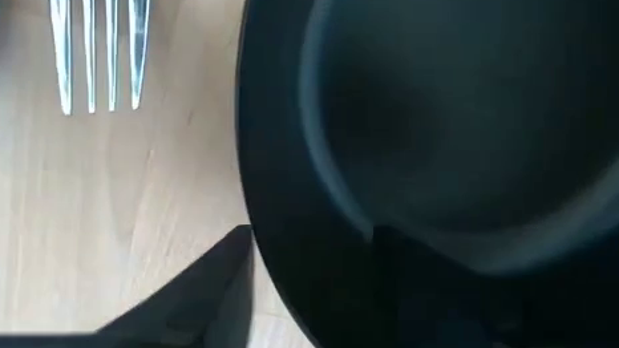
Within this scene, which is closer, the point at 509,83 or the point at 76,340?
the point at 76,340

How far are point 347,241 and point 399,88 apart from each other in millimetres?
51

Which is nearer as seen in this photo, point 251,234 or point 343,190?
point 251,234

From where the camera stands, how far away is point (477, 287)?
0.241ft

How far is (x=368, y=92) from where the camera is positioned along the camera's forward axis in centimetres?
13.8

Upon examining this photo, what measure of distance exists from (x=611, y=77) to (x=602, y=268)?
0.06 meters

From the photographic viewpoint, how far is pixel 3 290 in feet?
0.43

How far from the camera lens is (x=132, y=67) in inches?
4.75

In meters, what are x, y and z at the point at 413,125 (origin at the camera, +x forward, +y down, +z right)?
(0.143, -0.016, 0.033)

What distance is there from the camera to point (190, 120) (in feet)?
0.43

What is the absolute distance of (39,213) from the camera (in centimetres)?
12.7

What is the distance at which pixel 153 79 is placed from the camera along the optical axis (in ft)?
0.41

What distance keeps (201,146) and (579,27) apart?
12.5 centimetres

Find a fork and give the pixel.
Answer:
[112,17]

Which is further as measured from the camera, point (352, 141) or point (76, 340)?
point (352, 141)

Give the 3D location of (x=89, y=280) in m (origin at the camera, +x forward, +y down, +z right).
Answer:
(0.139, 0.036, -0.075)

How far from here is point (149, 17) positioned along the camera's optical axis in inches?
4.69

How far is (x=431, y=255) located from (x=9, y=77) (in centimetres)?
12.0
